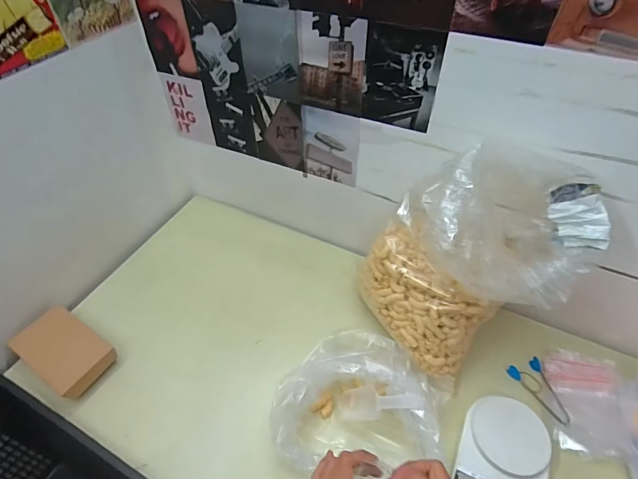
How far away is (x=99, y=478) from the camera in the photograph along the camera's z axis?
2.776ft

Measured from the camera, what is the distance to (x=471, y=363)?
29.66 inches

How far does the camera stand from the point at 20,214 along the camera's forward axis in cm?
71.4

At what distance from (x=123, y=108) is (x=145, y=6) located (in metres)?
0.20

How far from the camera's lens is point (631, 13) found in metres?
0.44

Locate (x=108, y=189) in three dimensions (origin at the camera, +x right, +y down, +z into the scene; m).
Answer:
(-0.475, -0.113, 0.865)

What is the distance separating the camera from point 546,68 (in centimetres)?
51.2

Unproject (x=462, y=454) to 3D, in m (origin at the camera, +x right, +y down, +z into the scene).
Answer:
(0.227, 0.341, 0.630)

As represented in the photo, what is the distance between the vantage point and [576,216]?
55.1 centimetres

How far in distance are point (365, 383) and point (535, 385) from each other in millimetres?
302

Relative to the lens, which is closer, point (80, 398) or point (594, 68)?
point (594, 68)

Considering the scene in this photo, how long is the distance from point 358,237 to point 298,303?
198mm

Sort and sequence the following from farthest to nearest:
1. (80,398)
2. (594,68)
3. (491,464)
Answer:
1. (80,398)
2. (491,464)
3. (594,68)

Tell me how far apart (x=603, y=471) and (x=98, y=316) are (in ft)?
3.18

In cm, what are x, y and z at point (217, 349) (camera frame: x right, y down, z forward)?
(-20.6, 22.3, 78.6)

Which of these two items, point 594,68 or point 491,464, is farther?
point 491,464

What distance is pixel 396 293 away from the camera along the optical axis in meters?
0.70

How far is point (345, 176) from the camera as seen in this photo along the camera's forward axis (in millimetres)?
794

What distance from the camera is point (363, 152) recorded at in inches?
28.88

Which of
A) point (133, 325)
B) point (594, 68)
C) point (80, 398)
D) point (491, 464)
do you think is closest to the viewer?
point (594, 68)

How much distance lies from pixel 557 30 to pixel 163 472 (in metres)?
0.85

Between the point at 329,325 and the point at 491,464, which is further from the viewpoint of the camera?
the point at 329,325

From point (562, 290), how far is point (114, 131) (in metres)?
0.87
